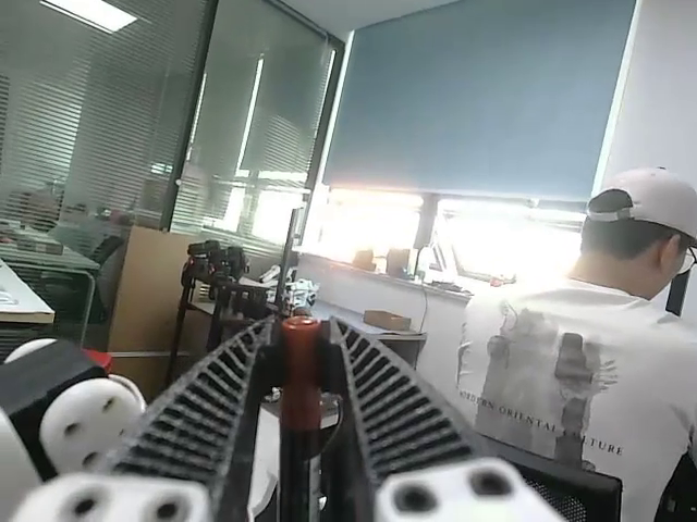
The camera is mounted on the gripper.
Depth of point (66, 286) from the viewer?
Point (66, 286) lies at roughly 2.29 meters from the camera.
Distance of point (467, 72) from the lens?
The camera sees point (467, 72) at a depth of 2.37 meters.
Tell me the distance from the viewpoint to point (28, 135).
The distance from the camera to point (28, 135) is 2.24 meters.
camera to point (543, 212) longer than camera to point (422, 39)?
No.
